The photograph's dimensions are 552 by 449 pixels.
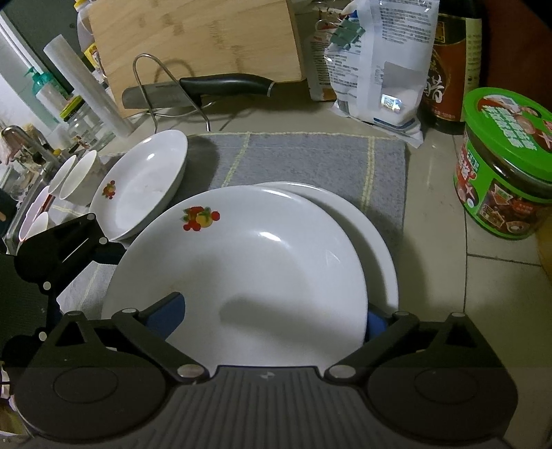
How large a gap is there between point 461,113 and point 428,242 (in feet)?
0.449

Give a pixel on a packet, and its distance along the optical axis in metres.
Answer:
[376,69], 0.179 metres

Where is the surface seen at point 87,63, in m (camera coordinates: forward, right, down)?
(0.383, -0.430, -0.411)

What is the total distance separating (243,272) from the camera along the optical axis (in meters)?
0.173

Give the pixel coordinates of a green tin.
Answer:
(507, 166)

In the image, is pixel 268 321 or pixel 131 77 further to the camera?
pixel 131 77

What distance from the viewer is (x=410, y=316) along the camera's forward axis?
0.278 feet

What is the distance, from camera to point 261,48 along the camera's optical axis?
22.3 centimetres

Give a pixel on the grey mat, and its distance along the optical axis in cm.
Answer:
(311, 155), 24.2 cm

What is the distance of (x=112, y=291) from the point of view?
0.517 feet

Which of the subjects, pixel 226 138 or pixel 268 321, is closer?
pixel 268 321

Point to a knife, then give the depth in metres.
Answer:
(224,85), 0.250 metres

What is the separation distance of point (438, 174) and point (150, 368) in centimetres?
23.8

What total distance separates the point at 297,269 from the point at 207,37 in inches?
11.19

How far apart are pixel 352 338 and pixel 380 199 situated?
12.6 centimetres

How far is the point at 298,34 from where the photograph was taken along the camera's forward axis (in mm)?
224

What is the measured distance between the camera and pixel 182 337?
6.24 inches

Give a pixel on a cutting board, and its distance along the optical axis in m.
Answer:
(193, 38), 0.237 m

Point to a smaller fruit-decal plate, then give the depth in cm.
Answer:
[141,187], 32.1 cm

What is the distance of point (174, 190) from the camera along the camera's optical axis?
0.258 m

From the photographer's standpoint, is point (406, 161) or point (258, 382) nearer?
point (258, 382)

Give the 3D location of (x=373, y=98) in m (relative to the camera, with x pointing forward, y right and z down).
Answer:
(0.200, 0.099, -0.130)

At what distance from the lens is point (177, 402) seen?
44mm
